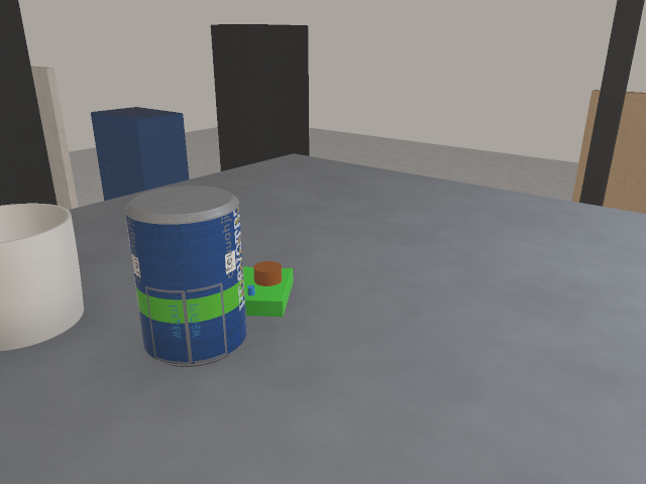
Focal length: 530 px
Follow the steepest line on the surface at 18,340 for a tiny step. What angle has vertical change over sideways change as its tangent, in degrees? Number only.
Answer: 86
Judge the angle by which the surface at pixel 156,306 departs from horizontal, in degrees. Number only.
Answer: 90
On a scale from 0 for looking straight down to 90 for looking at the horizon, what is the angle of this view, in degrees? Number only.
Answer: 69
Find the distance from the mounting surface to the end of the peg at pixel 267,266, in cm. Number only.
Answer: 1.3
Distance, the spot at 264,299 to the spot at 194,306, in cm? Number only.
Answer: 8.9
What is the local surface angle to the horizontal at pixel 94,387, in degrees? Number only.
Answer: 0
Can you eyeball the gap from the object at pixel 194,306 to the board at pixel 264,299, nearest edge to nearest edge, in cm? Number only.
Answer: 0.5
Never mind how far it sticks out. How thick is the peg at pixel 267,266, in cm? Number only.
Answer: 2.4
